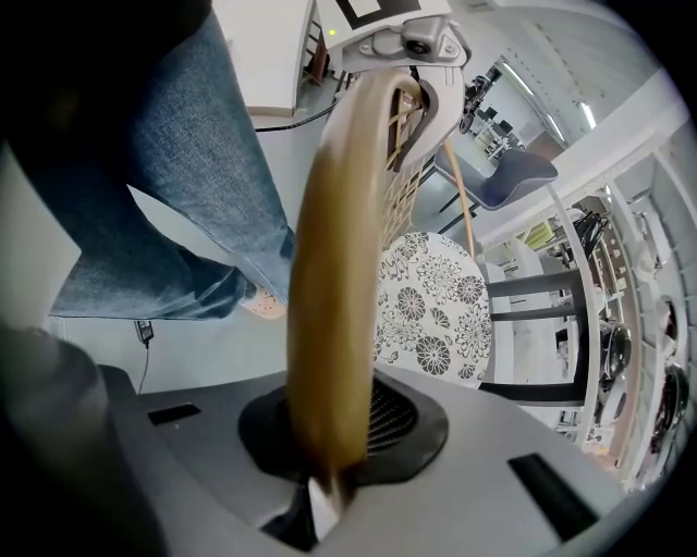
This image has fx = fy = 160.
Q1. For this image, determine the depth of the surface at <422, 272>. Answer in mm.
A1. 364 mm

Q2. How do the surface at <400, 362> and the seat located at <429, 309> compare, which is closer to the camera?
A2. The surface at <400, 362>

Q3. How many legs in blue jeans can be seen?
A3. Two

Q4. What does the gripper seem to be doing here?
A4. Holding a curved brown object

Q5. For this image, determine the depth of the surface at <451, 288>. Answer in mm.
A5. 382 mm

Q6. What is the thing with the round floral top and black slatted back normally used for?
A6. It is a chair, used for sitting on.

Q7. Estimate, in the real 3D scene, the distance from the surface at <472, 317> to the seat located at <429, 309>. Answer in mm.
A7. 148 mm

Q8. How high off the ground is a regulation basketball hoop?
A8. A regulation basketball hoop is about 3.05 metres, or 10 feet, off the ground.

